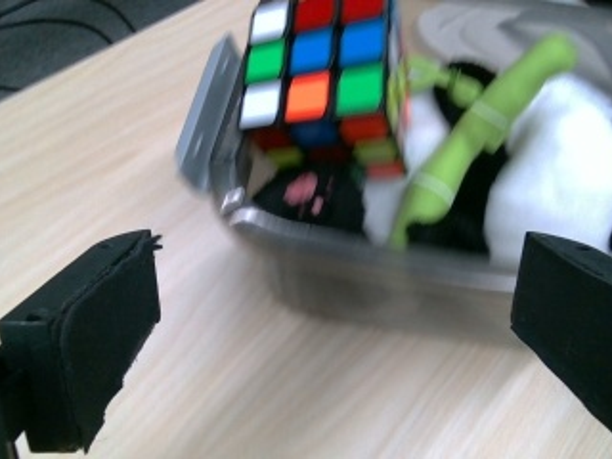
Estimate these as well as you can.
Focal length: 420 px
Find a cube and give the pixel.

(320, 65)

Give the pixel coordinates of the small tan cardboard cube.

The camera can't see the small tan cardboard cube from here.

